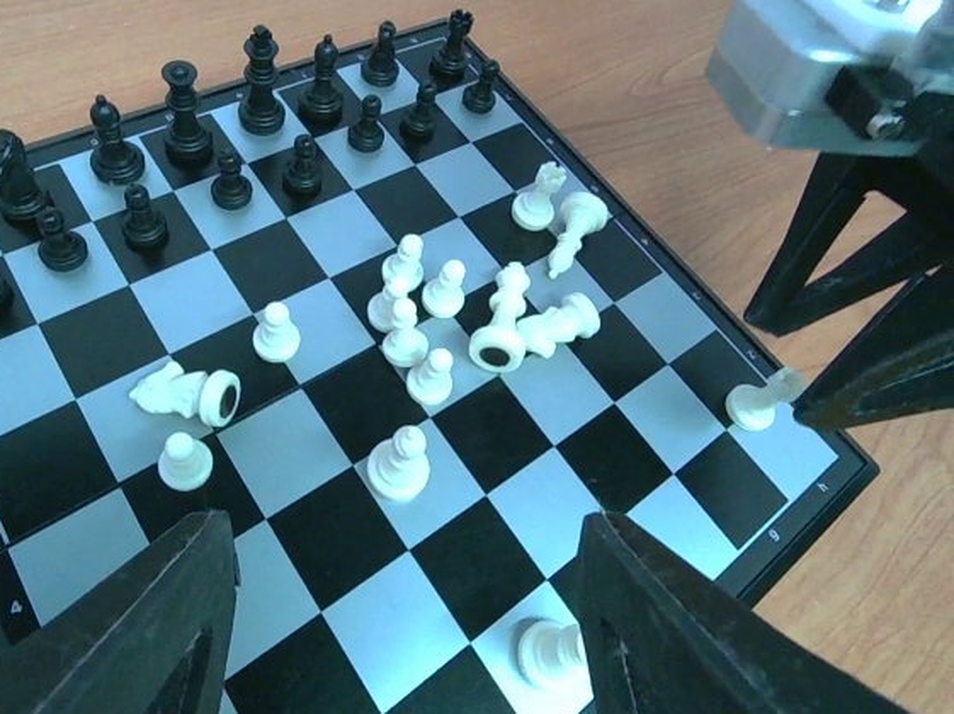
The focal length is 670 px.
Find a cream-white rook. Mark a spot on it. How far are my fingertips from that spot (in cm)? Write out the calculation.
Where the fingertips would meet: pixel (408, 555), depth ≈ 9.5 cm
Cream-white rook: pixel (585, 215), depth ≈ 26.9 cm
Ahead = object depth - fingertip depth = 26.9 - 9.5 = 17.4 cm
Right of the fingertips ≈ 7.3 cm
Down from the fingertips ≈ -7.5 cm
Total distance = √(ahead² + right² + down²) = √(17.4² + 7.3² + (-7.5)²) = 20.3 cm
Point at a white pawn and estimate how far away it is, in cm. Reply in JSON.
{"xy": [441, 296], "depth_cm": 24.4}
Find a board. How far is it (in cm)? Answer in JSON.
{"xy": [385, 609], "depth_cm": 19.4}
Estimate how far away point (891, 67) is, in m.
0.13
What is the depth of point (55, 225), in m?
0.22
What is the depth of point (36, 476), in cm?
19.6
